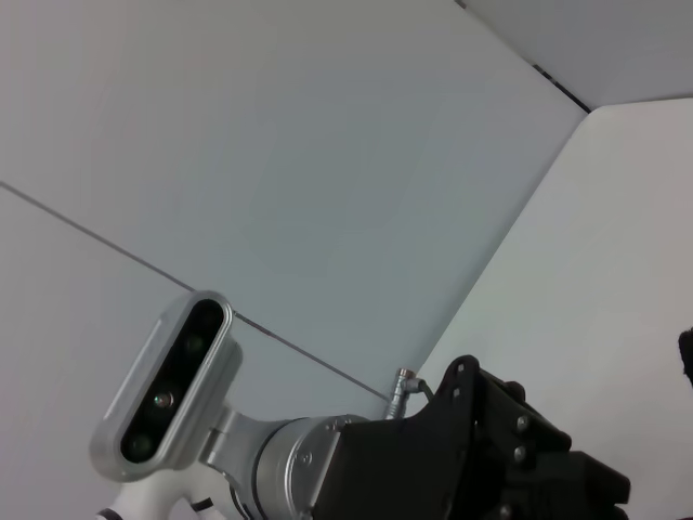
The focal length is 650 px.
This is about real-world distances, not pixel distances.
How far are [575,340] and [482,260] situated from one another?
22.2 cm

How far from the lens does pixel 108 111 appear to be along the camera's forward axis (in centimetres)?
62.6

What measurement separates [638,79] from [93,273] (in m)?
0.559

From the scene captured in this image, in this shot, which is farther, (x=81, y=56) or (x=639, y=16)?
(x=81, y=56)

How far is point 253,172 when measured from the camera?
67.3cm

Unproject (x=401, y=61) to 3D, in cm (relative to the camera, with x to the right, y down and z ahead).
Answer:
(5.0, -21.1, 69.3)

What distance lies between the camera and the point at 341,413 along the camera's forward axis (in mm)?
748

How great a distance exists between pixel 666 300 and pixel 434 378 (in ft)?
0.916

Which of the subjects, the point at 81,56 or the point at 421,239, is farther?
the point at 421,239

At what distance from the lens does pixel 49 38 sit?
0.603m

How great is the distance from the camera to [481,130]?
0.730m

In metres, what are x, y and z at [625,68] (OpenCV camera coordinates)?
(0.258, -0.183, 0.630)

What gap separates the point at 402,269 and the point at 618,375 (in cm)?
29.4

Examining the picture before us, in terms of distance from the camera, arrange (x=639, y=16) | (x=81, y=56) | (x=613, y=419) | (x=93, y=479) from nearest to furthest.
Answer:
(x=613, y=419)
(x=639, y=16)
(x=81, y=56)
(x=93, y=479)

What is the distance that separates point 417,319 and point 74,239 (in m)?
0.372

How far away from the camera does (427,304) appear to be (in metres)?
0.752

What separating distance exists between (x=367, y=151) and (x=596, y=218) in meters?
0.241

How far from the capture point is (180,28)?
2.068 ft

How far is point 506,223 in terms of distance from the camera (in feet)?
2.487

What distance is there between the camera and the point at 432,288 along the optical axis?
2.461 ft

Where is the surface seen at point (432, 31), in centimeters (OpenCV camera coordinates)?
(8.3, -24.2, 69.6)

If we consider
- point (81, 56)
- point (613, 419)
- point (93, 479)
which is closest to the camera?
point (613, 419)

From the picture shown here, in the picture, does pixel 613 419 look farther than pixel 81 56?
No
